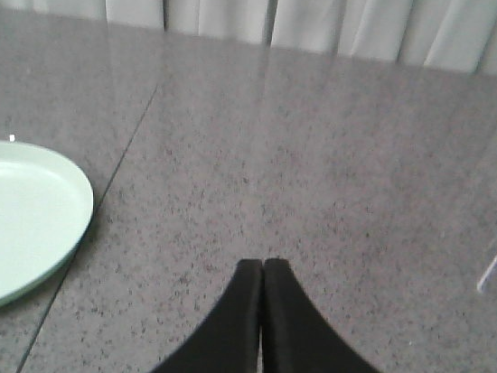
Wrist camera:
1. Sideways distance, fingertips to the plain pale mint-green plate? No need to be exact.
Just about 192 millimeters to the left.
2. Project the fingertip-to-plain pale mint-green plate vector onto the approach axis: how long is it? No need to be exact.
252 millimeters in the pointing direction.
